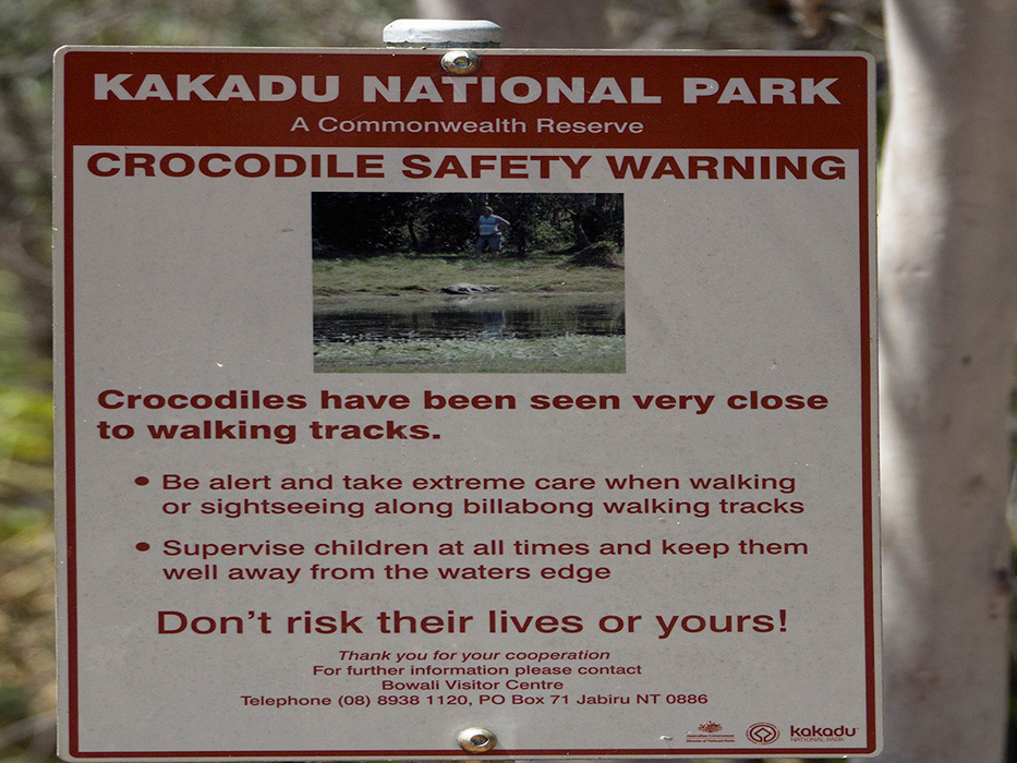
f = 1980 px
What's the end-to-end length of the photograph inset on sign?
a) 6.7 inches
b) 4.2 inches
-> a) 6.7 inches
How much distance separates the camera from the photograph inset on sign?
a) 69.8 inches
b) 42.6 inches
c) 15.8 inches
d) 25.9 inches
-> b) 42.6 inches
